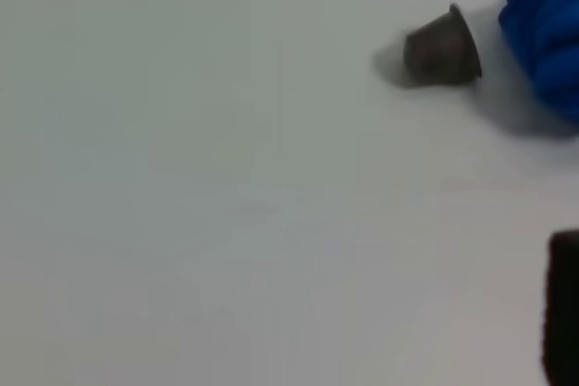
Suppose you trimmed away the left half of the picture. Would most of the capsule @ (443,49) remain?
yes
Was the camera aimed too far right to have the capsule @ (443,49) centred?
no
